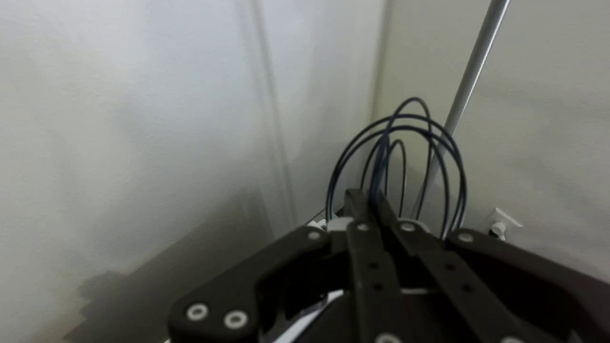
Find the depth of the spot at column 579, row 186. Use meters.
0.658
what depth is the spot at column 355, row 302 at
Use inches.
3.3
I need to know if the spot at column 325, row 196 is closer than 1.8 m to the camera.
yes
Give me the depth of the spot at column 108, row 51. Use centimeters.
44.8
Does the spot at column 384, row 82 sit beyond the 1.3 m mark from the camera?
no
